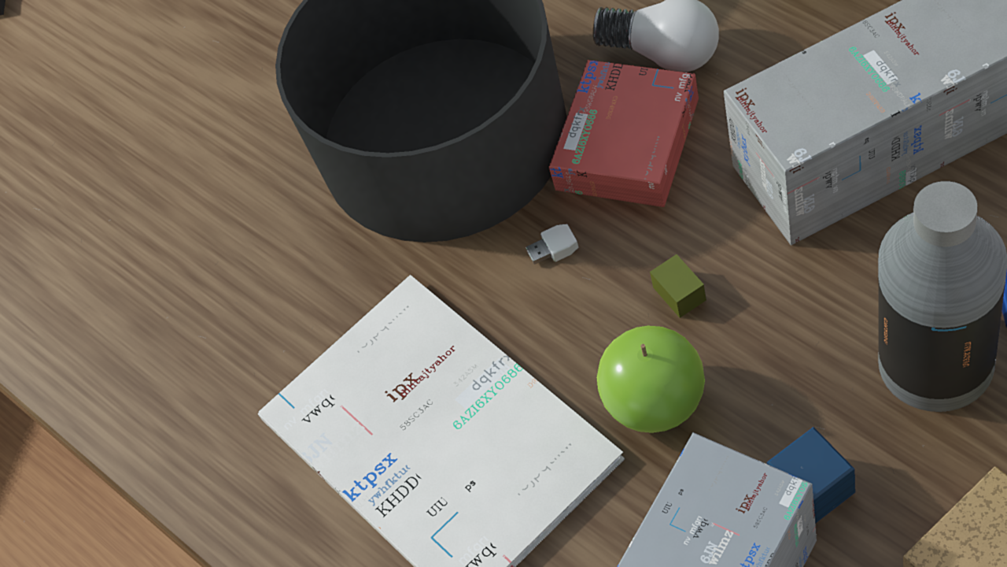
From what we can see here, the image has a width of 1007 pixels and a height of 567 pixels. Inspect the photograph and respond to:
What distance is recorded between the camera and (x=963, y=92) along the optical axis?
0.96 meters

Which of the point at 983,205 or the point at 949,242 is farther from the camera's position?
the point at 983,205

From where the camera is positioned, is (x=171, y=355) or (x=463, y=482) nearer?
(x=463, y=482)

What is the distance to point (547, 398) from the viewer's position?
96.9 centimetres

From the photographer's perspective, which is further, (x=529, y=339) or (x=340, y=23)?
(x=340, y=23)

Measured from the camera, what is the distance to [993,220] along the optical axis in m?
0.99

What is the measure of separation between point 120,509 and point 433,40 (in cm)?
80.0

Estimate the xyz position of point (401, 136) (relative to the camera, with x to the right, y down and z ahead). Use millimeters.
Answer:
(-67, -97, 1099)

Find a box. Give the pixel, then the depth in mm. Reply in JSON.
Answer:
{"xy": [625, 133], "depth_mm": 1037}

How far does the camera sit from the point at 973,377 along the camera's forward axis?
35.53 inches

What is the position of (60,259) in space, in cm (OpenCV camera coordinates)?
(-29.2, -1.6, 110.3)

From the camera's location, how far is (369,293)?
1.04m

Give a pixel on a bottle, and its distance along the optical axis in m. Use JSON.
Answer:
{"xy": [940, 301], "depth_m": 0.836}

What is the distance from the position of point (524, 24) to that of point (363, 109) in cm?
12.4

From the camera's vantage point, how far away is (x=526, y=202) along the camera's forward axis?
1.05 m

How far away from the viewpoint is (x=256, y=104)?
3.749 feet

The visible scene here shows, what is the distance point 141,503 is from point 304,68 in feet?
0.96

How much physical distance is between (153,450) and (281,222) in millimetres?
173

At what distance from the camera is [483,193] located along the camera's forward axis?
3.347 ft
